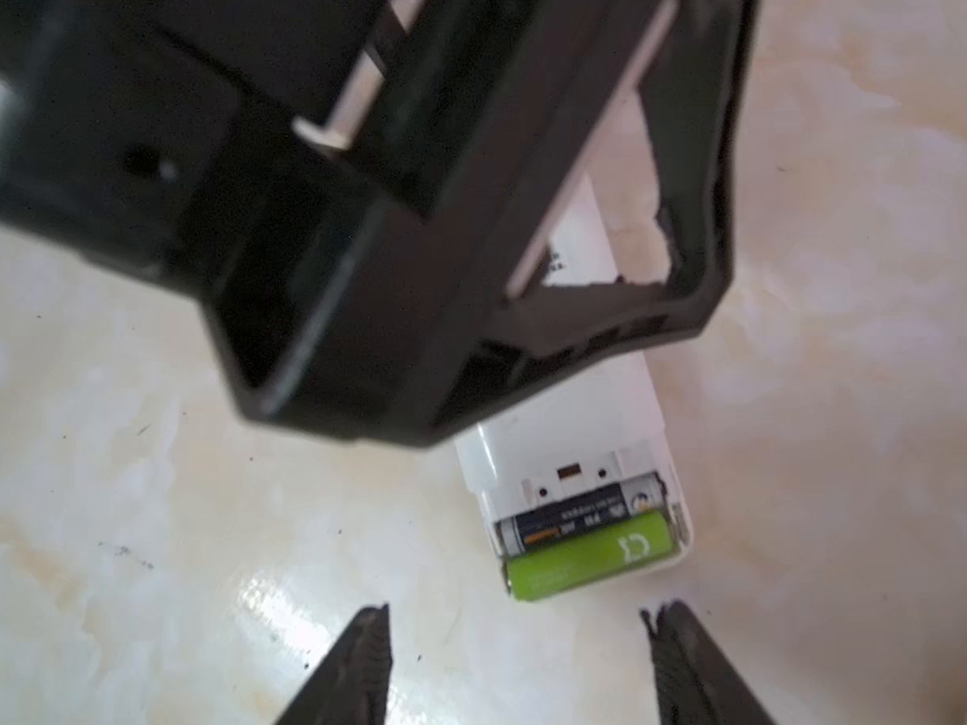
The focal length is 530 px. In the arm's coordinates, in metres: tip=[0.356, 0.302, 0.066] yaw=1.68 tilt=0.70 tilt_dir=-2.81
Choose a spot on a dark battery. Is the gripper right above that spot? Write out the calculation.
Dark battery: pixel (570, 513)
Where the gripper would land: (540, 582)
Error right in the picture: about 0.008 m
Error up in the picture: about 0.016 m
Picture right, in the arm's axes = (cos(yaw), sin(yaw)) = (cos(1.68), sin(1.68)) = (-0.109, 0.994)
Picture up, in the arm's axes = (-sin(yaw), cos(yaw)) = (-0.994, -0.109)
Move = error right * picture right + error up * picture up = 0.008 * (-0.109, 0.994) + 0.016 * (-0.994, -0.109) = (-0.017, 0.006) m
Target = tip + move = (0.356, 0.302) + (-0.017, 0.006) = (0.339, 0.308) m
Distance to move = sqrt((-0.017)^2 + 0.006^2) = 0.018 m
Lined up (within 0.02 m)? 0.018 < 0.02, so yes
